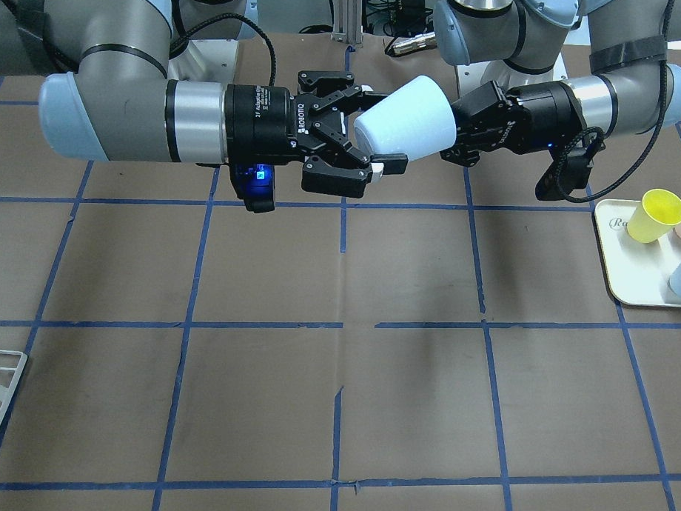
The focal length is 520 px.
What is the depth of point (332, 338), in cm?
83.8
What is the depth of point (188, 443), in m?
0.75
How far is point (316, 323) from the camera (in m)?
0.85
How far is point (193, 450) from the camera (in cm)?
74.3
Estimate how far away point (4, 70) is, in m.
0.50
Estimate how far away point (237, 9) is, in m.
0.91
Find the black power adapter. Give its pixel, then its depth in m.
(410, 16), 2.222 m
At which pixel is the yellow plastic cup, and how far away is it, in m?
(653, 218), 0.899 m
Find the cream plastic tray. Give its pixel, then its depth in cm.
(637, 274), 91.8 cm
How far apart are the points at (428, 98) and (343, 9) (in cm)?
73.9
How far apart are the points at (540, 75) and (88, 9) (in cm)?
82.4
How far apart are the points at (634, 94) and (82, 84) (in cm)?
55.1
